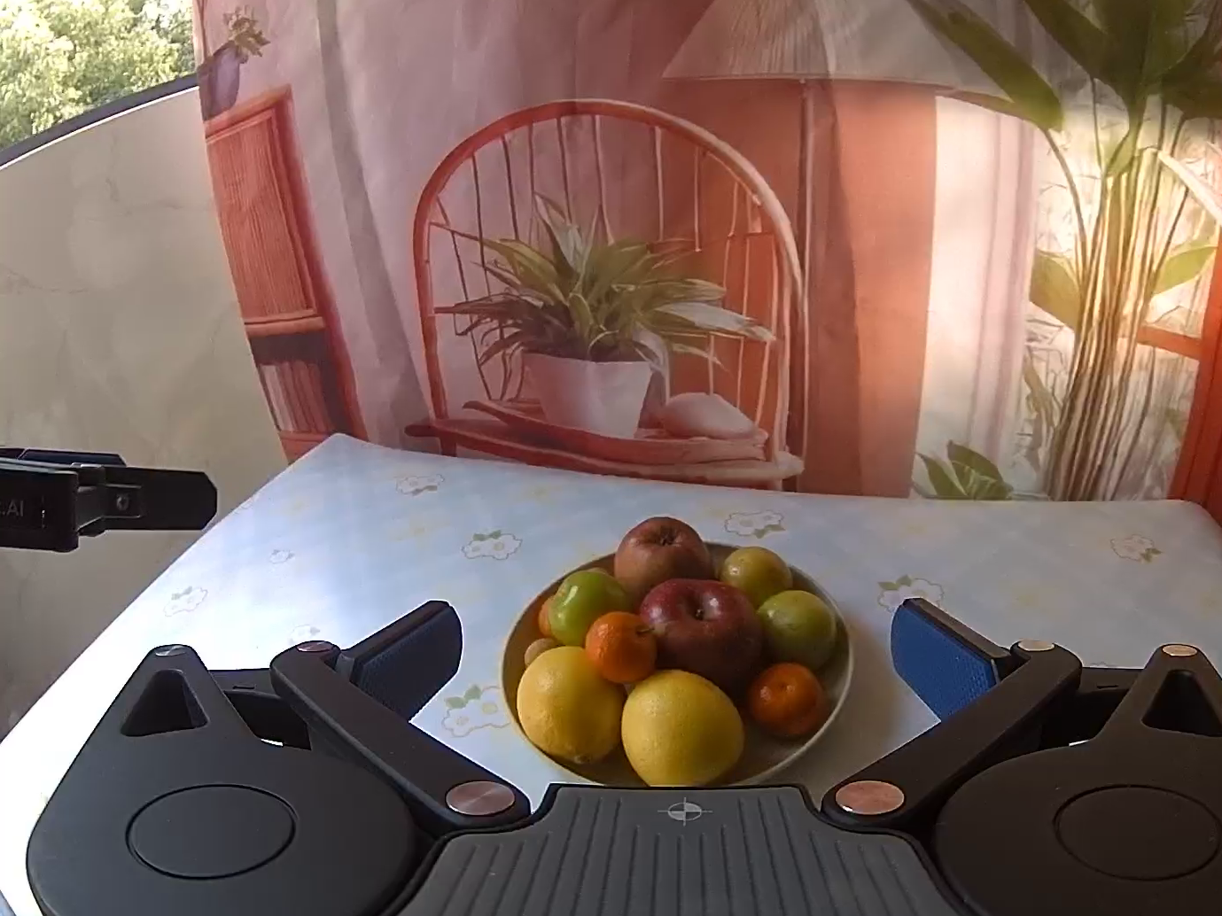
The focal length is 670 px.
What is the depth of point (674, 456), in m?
0.666
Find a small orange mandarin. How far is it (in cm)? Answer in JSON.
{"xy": [788, 703], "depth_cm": 30.7}
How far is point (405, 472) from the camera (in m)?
0.604
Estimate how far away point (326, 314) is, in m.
0.704
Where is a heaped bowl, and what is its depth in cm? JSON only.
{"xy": [768, 755], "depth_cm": 30.2}
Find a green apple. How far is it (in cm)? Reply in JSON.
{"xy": [797, 624], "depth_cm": 34.1}
